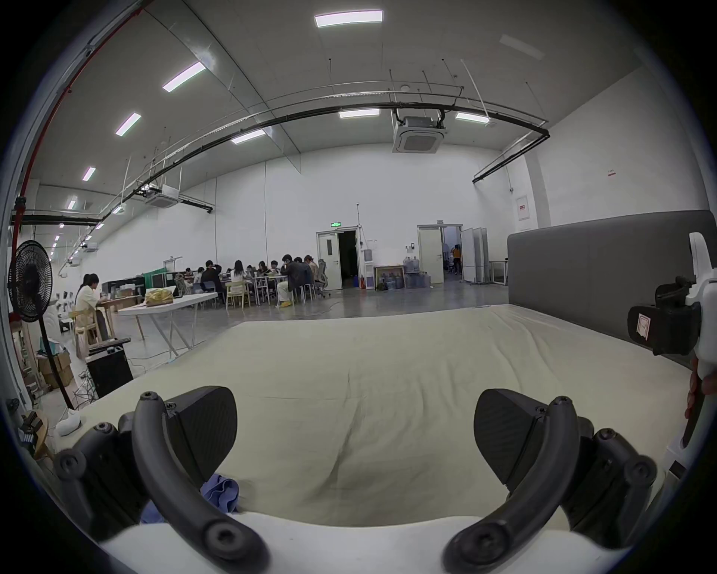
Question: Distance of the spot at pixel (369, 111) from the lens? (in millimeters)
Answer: 4688 mm

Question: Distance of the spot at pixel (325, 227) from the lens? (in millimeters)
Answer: 7169 mm

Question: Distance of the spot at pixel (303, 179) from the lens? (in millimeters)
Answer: 6972 mm

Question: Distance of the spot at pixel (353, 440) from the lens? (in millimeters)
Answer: 354 mm

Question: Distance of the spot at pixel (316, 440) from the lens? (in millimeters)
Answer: 352 mm

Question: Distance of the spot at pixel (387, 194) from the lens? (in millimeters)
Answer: 6973 mm

